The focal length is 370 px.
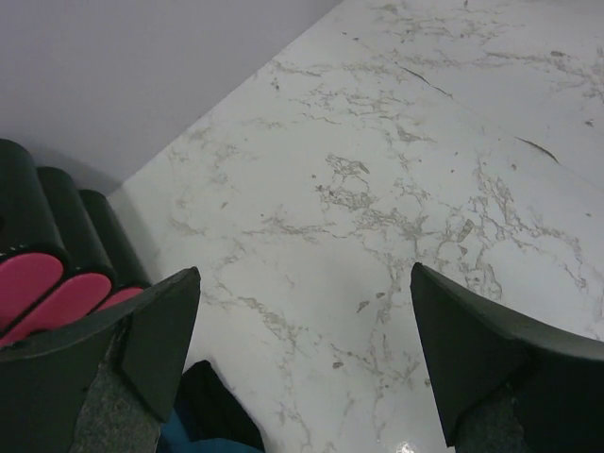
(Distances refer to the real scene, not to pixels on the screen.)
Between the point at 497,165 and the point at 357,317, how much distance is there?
8.48 inches

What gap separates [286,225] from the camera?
1.450 ft

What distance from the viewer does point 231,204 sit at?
48.4 centimetres

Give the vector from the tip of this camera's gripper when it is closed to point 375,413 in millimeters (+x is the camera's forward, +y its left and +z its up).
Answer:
(179, -62, -147)

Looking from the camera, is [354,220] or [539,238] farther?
[354,220]

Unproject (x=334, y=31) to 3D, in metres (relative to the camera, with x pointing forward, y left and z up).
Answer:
(0.556, -0.041, 0.297)

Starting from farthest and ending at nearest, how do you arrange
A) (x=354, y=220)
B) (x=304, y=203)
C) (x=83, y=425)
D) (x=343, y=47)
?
(x=343, y=47) > (x=304, y=203) > (x=354, y=220) > (x=83, y=425)

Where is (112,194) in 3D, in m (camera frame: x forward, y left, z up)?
(0.574, 0.304, 0.052)

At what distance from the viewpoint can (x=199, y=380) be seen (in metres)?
0.371

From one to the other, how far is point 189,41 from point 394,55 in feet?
0.905

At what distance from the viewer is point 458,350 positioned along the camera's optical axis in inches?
4.06

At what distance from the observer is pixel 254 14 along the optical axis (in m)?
0.518

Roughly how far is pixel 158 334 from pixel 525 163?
389mm

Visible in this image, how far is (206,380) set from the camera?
14.72 inches

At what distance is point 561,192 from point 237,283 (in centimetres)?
34.9

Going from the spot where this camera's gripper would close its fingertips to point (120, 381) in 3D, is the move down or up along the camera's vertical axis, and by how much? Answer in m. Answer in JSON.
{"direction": "down", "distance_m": 0.018}

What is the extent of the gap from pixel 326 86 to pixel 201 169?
0.694ft

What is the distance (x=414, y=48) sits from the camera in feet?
1.599

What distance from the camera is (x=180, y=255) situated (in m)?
0.478

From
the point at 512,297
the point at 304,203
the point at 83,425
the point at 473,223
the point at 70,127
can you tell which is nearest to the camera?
the point at 83,425

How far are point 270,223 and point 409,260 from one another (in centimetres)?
17.1

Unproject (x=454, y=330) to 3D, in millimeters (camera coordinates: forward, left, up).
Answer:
(105, -42, -29)

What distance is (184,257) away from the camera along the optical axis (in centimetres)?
47.4

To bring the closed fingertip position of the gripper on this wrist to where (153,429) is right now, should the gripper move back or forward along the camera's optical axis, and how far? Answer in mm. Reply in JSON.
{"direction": "back", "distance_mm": 44}

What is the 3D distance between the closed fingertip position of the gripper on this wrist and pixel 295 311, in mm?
254

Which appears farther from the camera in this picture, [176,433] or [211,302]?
[211,302]
